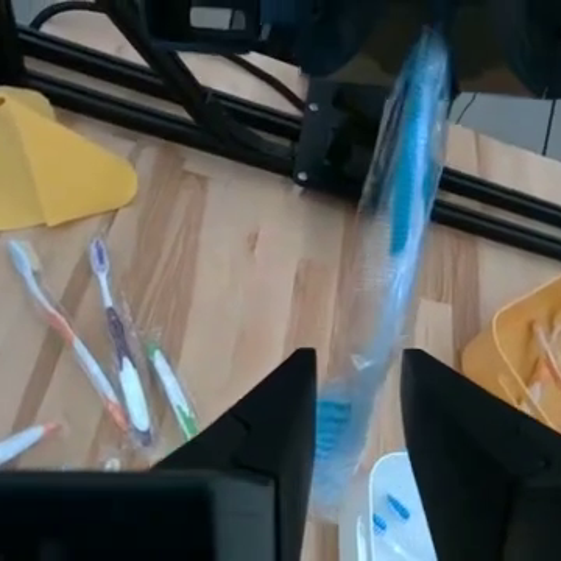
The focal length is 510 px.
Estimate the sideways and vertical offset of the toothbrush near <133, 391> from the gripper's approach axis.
Left 15 centimeters; down 16 centimeters.
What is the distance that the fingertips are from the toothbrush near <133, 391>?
33 centimeters.
